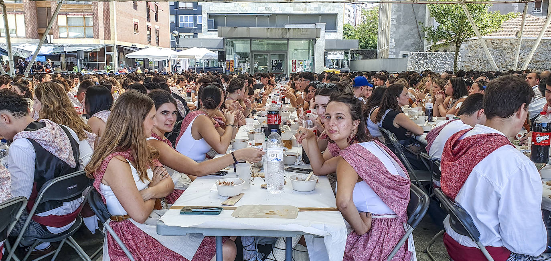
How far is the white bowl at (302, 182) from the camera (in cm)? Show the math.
Endpoints: (288, 178), (318, 178)
Real span ~ 19.8 cm
Span in the image = 318 - 288 = 30 px
Focal length ~ 410 px
Distance from the camera = focal length * real span / span in the image = 410 * 19.8 / 30 = 270.6 cm
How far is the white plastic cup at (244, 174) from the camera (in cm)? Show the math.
Endpoints: (244, 162), (244, 189)
Real span ~ 19.2 cm
Span in the image = 189 - 162 = 27 px
Distance from the camera = focal length * real span / span in the image = 410 * 19.2 / 27 = 291.6 cm
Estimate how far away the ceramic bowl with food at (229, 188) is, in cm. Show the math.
Endpoints: (215, 184), (244, 184)
Real span ~ 18.4 cm
Span in the image = 244 - 215 = 29 px
Distance from the camera = focal length * real span / span in the image = 410 * 18.4 / 29 = 260.1 cm
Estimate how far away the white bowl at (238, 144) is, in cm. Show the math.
Endpoints: (230, 144), (248, 143)
Real span ~ 18.2 cm
Span in the image = sqrt((248 - 230)**2 + (144 - 143)**2) = 18 px
Distance from the camera = focal length * real span / span in the image = 410 * 18.2 / 18 = 414.6 cm
